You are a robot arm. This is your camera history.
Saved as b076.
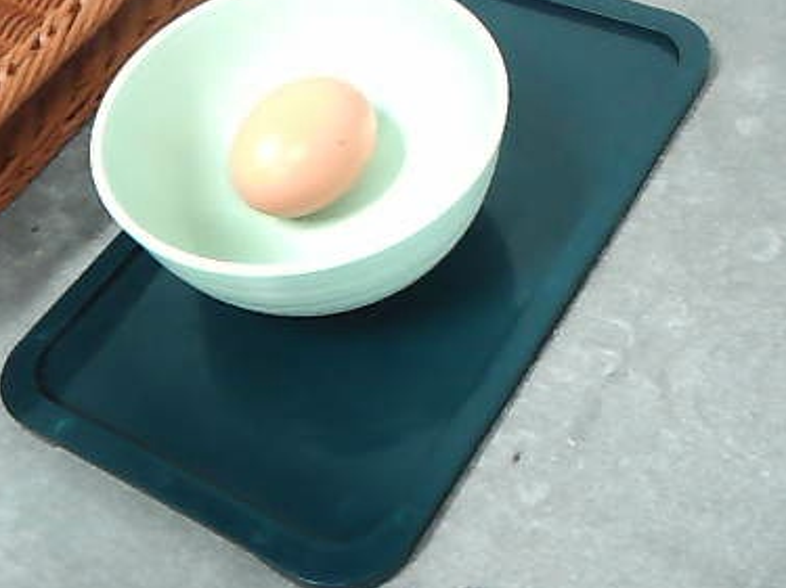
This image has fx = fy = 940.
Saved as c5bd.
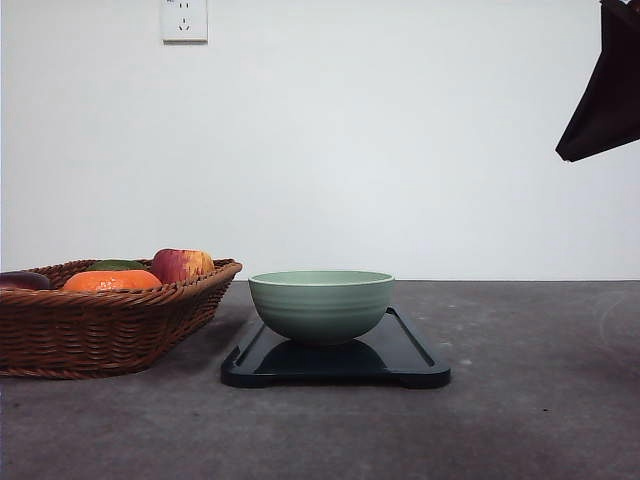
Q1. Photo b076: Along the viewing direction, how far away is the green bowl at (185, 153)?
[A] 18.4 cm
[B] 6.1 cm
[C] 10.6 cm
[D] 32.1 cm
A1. [D] 32.1 cm

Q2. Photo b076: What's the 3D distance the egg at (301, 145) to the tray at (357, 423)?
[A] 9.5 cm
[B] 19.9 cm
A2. [A] 9.5 cm

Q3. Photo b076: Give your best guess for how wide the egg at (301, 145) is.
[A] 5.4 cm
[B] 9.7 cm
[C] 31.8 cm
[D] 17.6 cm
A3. [A] 5.4 cm

